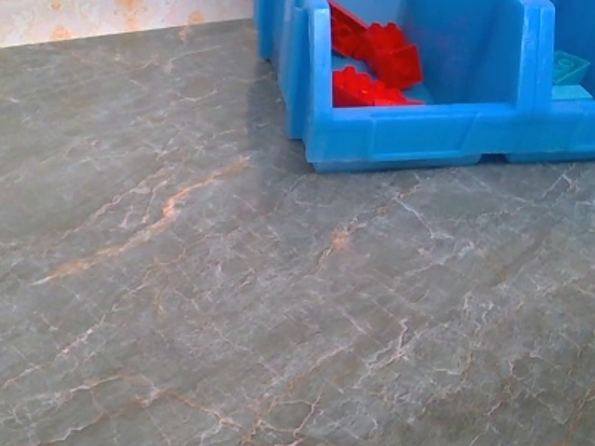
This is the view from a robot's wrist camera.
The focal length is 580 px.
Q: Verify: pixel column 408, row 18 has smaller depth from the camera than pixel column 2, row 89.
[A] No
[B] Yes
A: A
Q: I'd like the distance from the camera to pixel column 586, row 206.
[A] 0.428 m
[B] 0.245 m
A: A
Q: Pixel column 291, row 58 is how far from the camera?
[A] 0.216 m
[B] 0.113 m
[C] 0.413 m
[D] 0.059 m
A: C
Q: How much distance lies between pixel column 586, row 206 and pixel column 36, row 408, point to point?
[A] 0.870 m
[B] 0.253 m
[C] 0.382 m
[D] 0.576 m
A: C
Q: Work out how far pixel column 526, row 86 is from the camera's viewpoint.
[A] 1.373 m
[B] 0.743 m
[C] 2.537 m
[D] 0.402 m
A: D
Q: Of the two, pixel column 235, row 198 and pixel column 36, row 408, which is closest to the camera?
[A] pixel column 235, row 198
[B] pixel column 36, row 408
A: B
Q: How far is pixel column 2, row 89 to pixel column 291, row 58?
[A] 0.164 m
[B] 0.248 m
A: B
